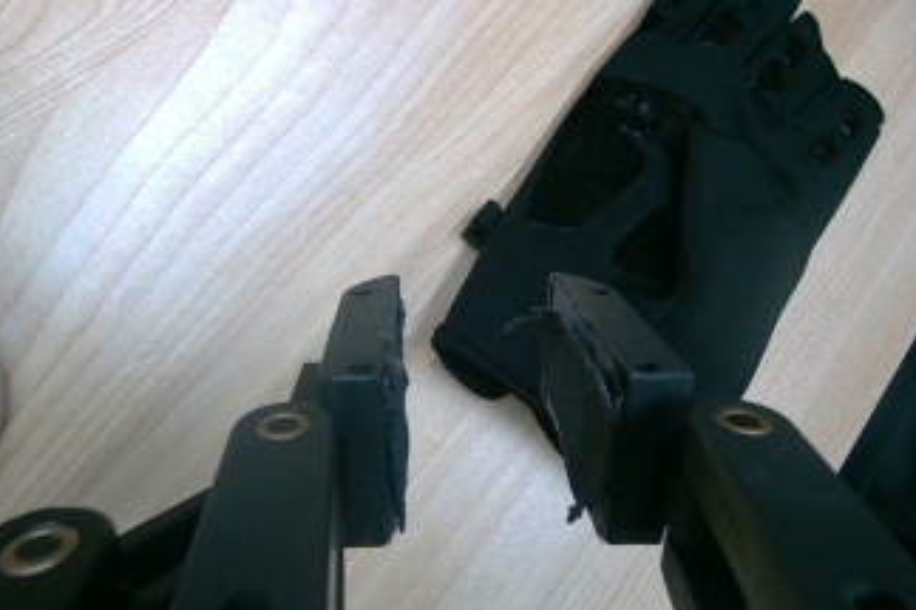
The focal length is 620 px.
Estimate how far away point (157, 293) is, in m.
0.173
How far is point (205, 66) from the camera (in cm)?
18.9
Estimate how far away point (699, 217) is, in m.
0.188
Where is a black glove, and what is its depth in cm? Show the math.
Pixel: (687, 185)
Edges: (547, 150), (795, 280)
Span in the image = sqrt((795 - 547)^2 + (280 - 150)^2) = 280 px
True span ≈ 9.3 cm
Depth = focal length * true span / span in the image = 620 * 9.3 / 280 = 20.6 cm
